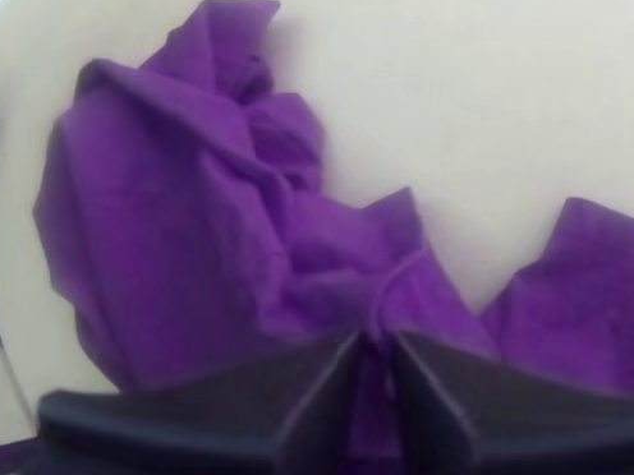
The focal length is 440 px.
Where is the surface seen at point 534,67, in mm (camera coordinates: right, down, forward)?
(117, -95, 207)

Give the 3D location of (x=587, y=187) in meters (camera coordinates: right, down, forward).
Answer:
(0.136, -0.025, 0.192)

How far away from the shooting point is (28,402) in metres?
0.346

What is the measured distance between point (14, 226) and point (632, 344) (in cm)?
51.0

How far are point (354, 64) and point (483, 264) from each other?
0.138 meters

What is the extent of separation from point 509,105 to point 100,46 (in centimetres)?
35.4

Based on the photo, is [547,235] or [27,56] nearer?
[547,235]

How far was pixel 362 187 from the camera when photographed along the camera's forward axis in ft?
0.779

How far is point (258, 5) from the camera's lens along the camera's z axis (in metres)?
0.238

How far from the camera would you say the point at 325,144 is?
248 millimetres

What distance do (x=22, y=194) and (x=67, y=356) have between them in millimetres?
172

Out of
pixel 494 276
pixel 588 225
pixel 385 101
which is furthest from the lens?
pixel 385 101

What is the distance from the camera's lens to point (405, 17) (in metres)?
0.238

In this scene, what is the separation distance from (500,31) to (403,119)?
0.079m

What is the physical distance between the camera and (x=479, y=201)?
213mm

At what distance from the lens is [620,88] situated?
187 millimetres

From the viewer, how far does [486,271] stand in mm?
208

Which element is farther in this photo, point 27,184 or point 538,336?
point 27,184

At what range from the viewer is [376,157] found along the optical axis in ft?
0.774

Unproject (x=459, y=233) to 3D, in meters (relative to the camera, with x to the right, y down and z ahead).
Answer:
(0.072, -0.002, 0.215)

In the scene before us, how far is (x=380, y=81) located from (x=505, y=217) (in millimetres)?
105

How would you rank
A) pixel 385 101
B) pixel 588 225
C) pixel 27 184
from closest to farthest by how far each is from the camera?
pixel 588 225
pixel 385 101
pixel 27 184

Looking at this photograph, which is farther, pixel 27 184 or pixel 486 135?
pixel 27 184
